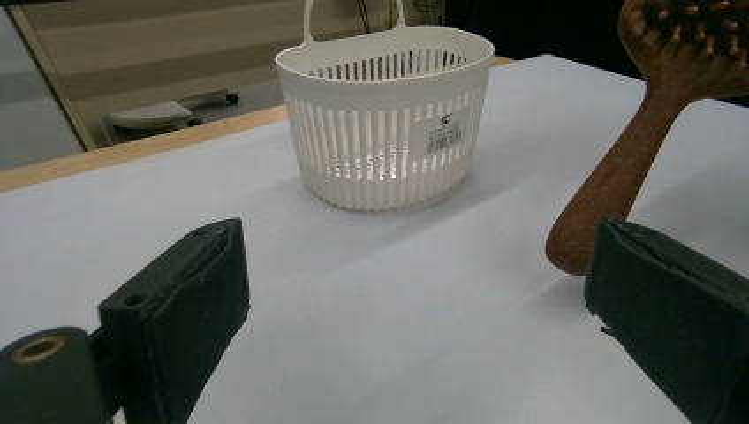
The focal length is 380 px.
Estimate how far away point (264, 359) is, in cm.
19.1
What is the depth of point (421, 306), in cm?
21.5
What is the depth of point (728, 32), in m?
0.174
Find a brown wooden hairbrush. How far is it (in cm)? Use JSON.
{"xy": [684, 37], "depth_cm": 18.0}
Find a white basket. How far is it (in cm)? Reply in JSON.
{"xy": [384, 89], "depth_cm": 22.2}
